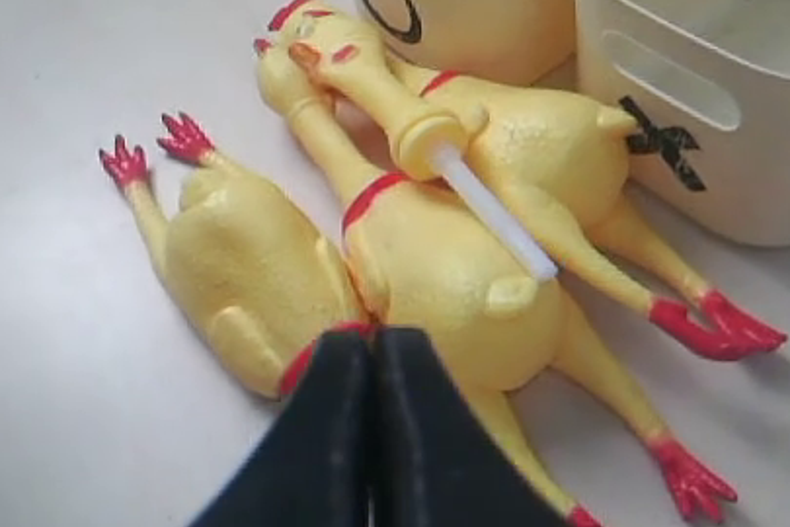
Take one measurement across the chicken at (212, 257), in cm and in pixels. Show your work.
Real size ~ 7.9 cm
Endpoints: (171, 294), (283, 194)
Size in pixels = sqrt((283 - 171)**2 + (294 - 194)**2) = 150 px
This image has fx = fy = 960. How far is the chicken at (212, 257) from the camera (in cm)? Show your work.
Depth = focal length * real size / size in pixels = 960 * 7.9 / 150 = 50.6 cm
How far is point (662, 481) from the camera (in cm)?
44.9
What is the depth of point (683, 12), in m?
0.621
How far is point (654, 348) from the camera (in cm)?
49.3
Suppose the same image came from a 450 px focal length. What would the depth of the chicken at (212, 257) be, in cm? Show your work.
Depth = focal length * real size / size in pixels = 450 * 7.9 / 150 = 23.7 cm
